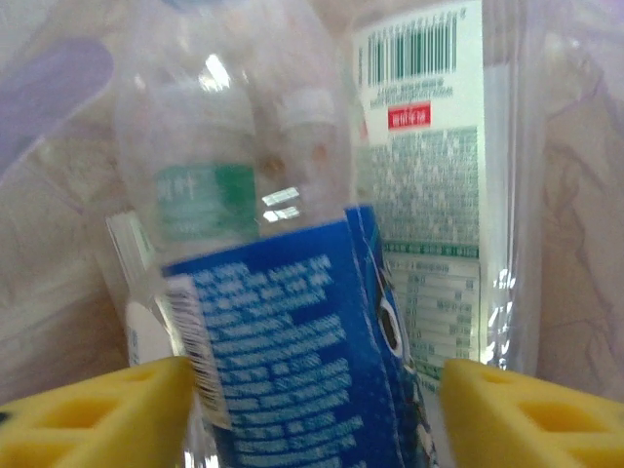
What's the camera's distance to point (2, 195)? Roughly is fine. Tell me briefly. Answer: From where the picture was taken, point (2, 195) is about 187 mm away.
